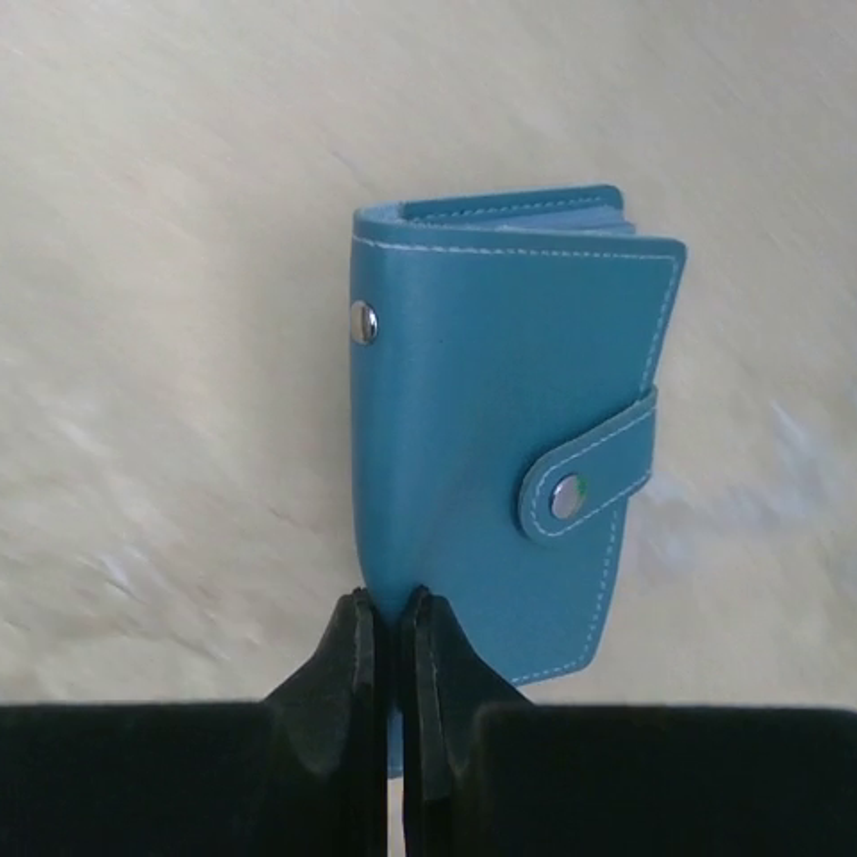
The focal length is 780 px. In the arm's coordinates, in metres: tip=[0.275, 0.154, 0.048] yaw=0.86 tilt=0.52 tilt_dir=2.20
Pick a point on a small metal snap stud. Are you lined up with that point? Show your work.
Small metal snap stud: pixel (570, 486)
Where the gripper would land: (372, 545)
Gap right in the picture ≈ 0.037 m
Gap up in the picture ≈ 0.023 m
Picture right, in the arm's axes = (cos(yaw), sin(yaw)) = (cos(0.86), sin(0.86)) = (0.652, 0.758)
Picture up, in the arm's axes = (-sin(yaw), cos(yaw)) = (-0.758, 0.652)
Move = gap right * picture right + gap up * picture up = 0.037 * (0.652, 0.758) + 0.023 * (-0.758, 0.652) = (0.007, 0.043) m
Goal = tip + move = (0.275, 0.154) + (0.007, 0.043) = (0.282, 0.197) m
Distance to move = sqrt(0.007^2 + 0.043^2) = 0.044 m
Lined up (within 0.02 m)? 0.044 >= 0.02, so no
